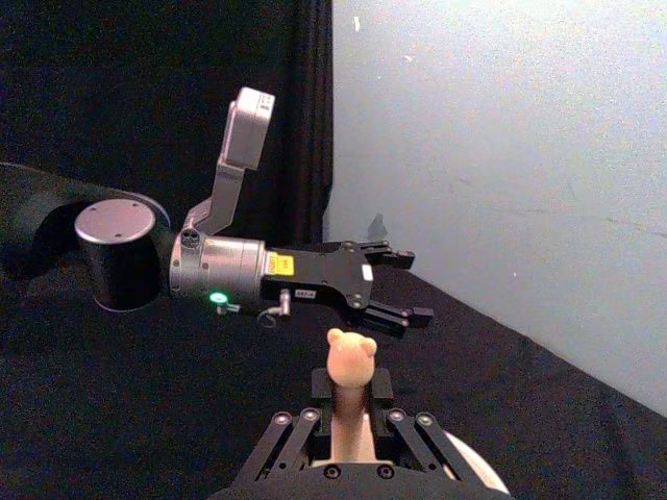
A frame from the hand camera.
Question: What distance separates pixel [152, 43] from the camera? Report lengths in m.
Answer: 0.822m or so.

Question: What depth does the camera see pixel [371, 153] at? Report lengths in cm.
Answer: Maybe 83.8cm.

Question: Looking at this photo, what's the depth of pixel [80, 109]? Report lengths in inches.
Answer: About 31.7in from the camera.

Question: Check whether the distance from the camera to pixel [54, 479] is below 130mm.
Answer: nope

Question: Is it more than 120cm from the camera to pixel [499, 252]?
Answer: nope

